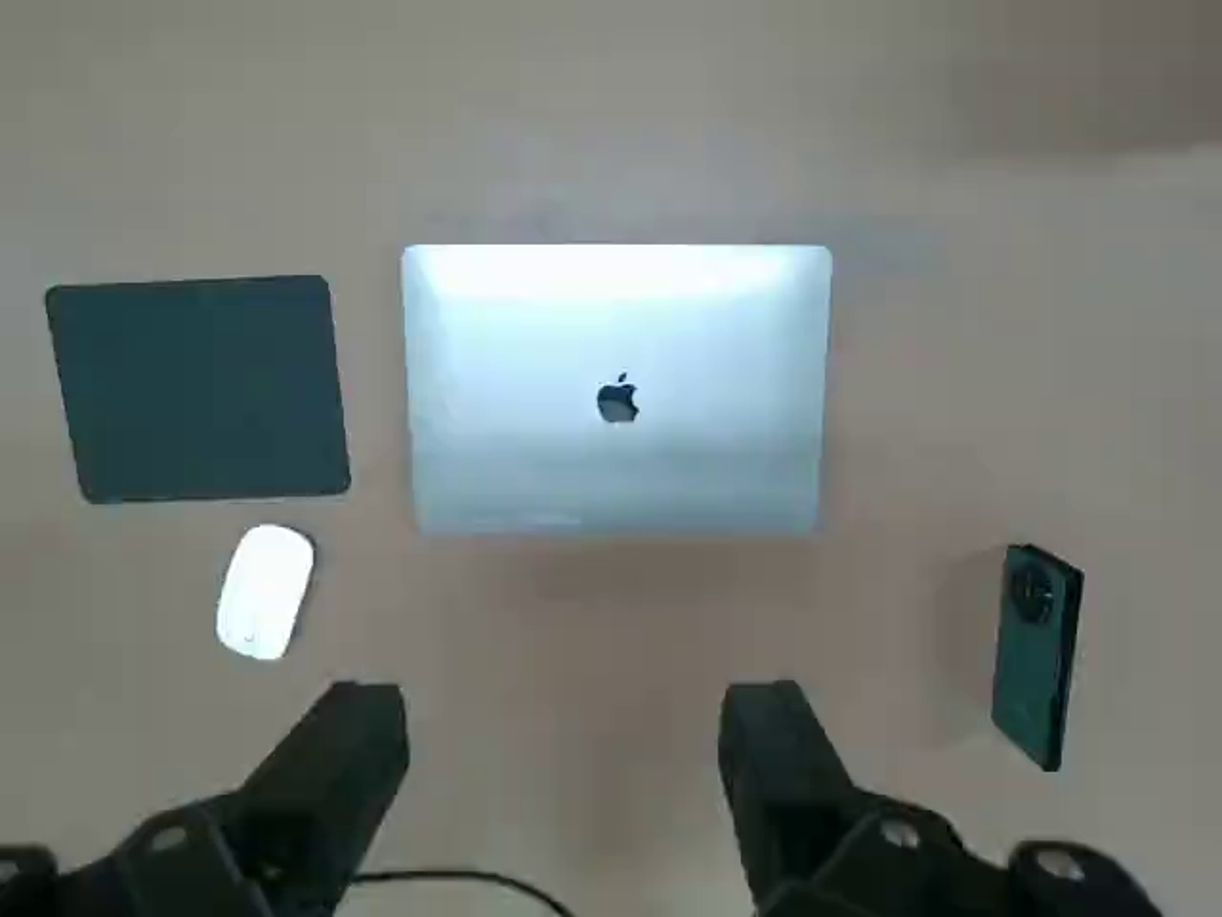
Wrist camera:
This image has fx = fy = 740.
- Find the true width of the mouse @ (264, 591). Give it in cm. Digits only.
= 6.3
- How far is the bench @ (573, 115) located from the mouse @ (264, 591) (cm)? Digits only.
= 42.2
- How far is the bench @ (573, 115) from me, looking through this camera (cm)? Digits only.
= 51.2
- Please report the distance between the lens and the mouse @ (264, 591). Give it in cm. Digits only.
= 56.8
